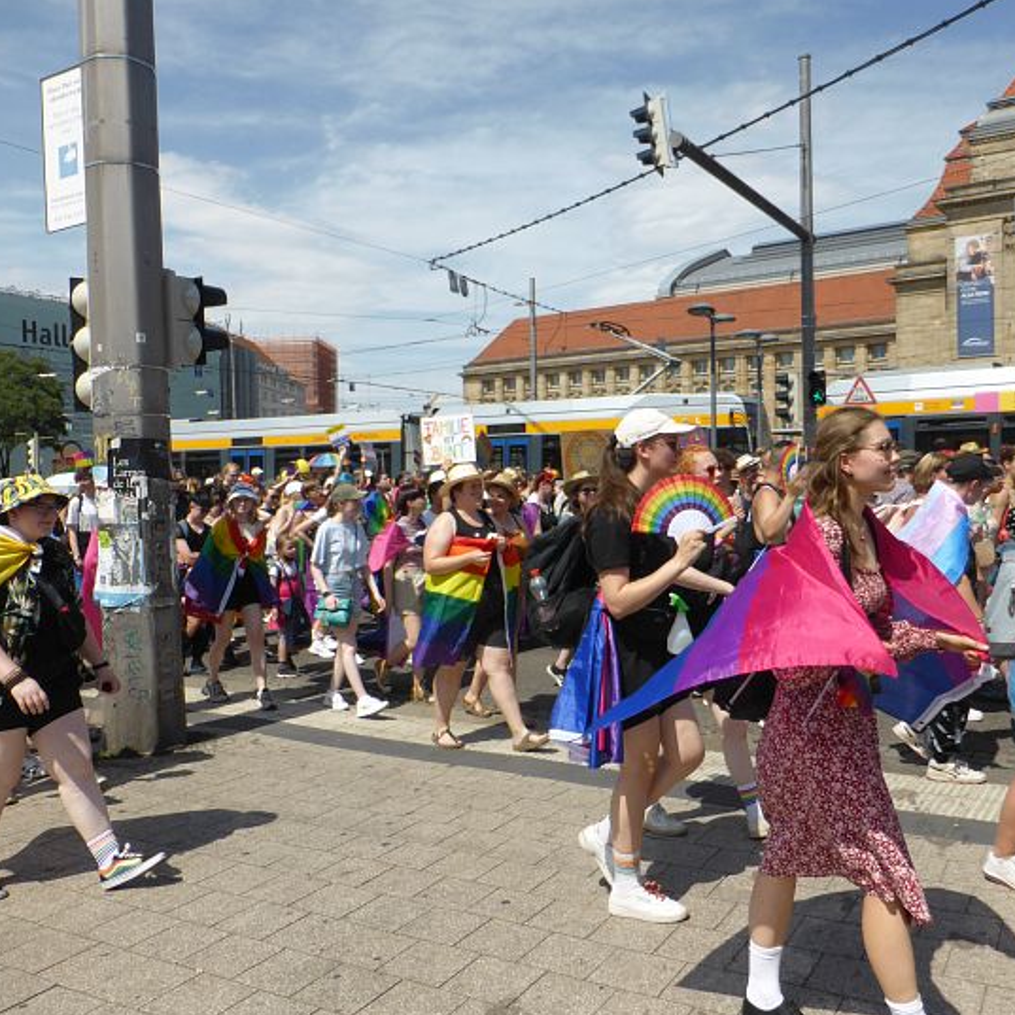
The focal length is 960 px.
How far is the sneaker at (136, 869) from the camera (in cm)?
383.0
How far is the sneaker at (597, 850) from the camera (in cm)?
360.0
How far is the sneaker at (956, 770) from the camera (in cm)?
504.9
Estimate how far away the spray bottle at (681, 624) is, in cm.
342.0
